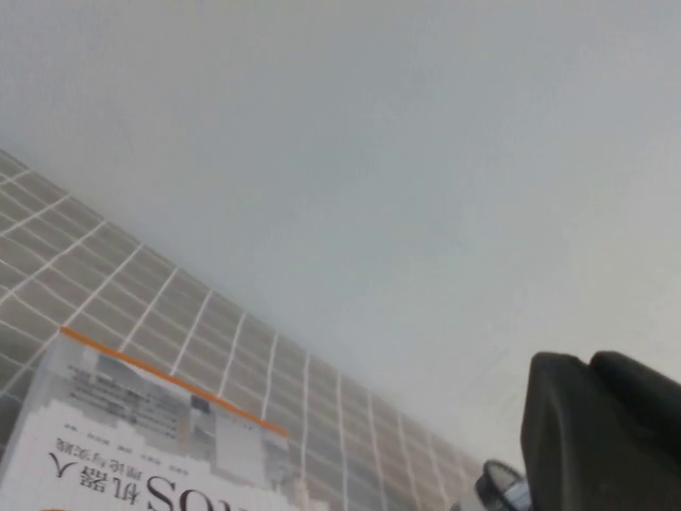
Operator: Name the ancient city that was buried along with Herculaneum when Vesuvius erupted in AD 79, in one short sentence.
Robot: The city was Pompeii.
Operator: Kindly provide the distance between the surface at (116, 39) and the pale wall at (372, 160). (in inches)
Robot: 12.2 inches.
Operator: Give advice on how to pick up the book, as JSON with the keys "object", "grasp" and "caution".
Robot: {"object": "book", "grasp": "pinch it across its thickness at one edge", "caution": "hold the covers together so that it doesn't fall open"}
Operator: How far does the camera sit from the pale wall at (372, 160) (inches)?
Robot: 29.3 inches.
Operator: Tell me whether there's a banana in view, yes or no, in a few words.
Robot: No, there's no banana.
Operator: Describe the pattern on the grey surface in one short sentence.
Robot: The grey surface has a grid of white lines.
